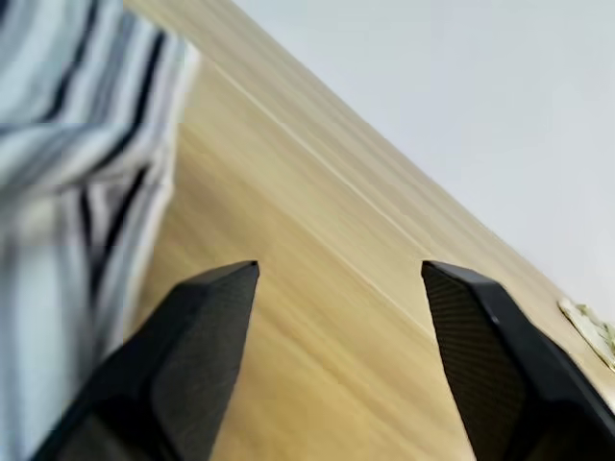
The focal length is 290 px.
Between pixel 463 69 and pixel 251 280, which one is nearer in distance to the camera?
pixel 251 280

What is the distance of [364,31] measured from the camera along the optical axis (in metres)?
0.477

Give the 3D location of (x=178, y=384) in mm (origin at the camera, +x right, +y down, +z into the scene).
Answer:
(-28, 28, 60)

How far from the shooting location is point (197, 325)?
6.3cm

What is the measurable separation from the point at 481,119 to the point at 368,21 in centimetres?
24.6

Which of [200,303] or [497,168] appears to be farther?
[497,168]

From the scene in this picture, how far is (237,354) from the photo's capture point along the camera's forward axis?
3.37 inches

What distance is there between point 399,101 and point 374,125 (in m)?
0.055

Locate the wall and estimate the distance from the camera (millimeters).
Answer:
[461,87], 480 millimeters

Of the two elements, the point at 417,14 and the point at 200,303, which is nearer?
the point at 200,303

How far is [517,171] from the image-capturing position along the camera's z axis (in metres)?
0.517

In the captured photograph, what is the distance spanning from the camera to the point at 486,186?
54.2 centimetres

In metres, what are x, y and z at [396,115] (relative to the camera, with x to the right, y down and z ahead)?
(0.149, -0.235, 0.522)

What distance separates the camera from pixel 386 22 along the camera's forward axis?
46.5 centimetres

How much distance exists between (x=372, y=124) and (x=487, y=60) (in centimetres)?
19.4

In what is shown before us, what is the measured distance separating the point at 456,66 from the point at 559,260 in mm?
422

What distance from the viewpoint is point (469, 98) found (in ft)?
1.585

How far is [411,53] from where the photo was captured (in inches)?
18.72
